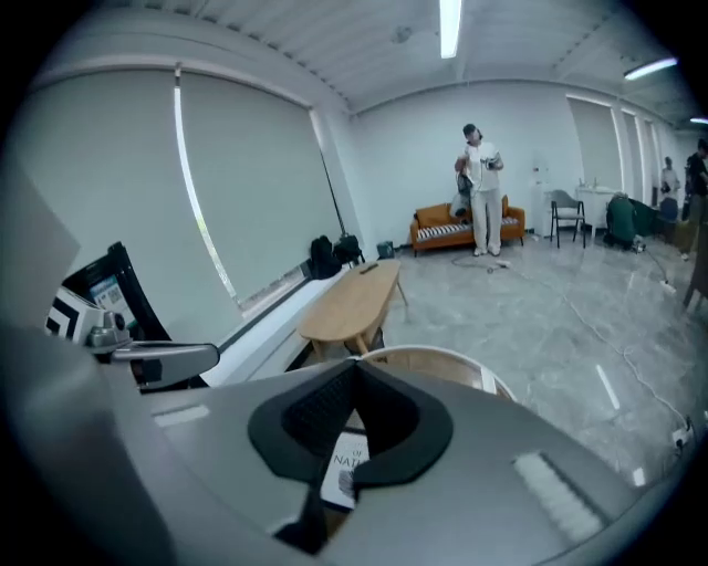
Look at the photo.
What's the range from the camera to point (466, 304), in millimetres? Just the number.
1313

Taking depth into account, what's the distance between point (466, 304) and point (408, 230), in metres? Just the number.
2.102

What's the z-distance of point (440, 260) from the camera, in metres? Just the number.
2.285

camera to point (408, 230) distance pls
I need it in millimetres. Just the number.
3067

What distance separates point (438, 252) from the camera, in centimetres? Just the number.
256.3

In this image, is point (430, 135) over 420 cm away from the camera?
no

